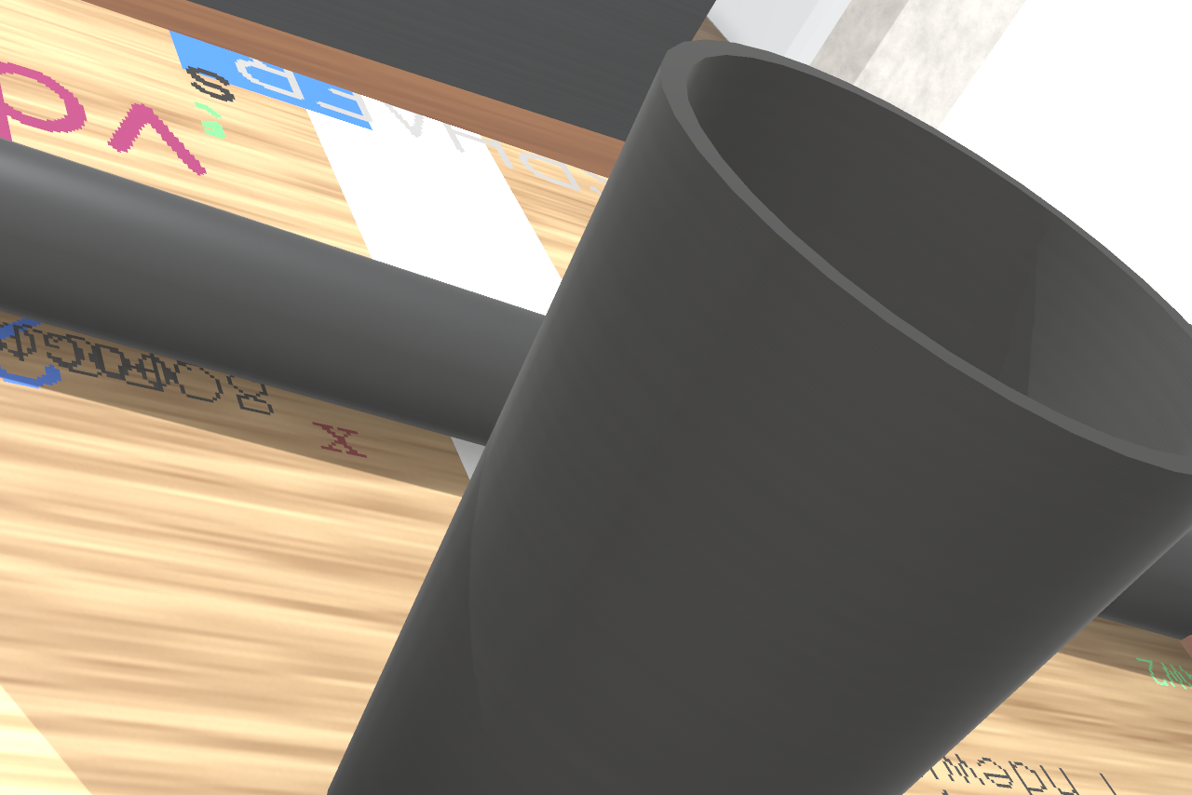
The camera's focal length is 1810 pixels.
Point (x=579, y=133) sits 47 cm from the camera.
A string stretched from point (x=907, y=140) to point (x=1092, y=754) would measure 17 cm.
From where the picture was taken, point (x=907, y=140) is about 22 cm away.
For point (x=1092, y=754) versus point (x=78, y=371), closer to the camera is point (x=78, y=371).
Point (x=483, y=423) is at a depth of 30 cm.
distance from point (x=483, y=423) to point (x=78, y=371) is roughly 7 cm
